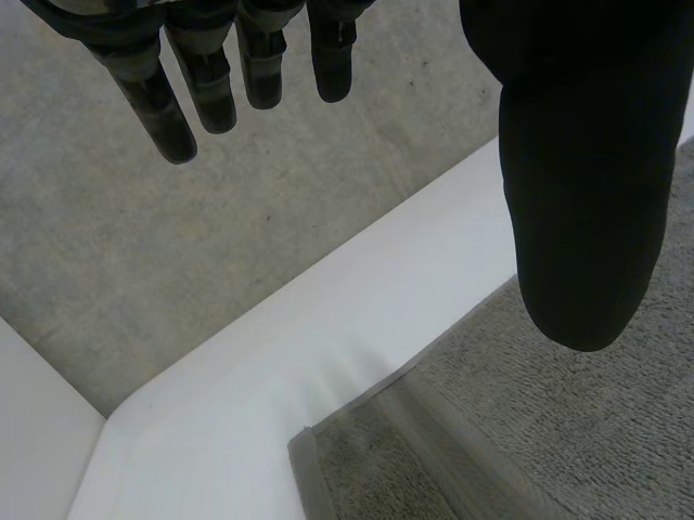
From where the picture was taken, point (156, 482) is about 42 cm away.
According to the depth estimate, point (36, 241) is 55 cm from the camera.
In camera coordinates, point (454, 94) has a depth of 70 cm.
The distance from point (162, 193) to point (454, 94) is 48 cm.
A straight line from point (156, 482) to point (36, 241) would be 35 cm long.
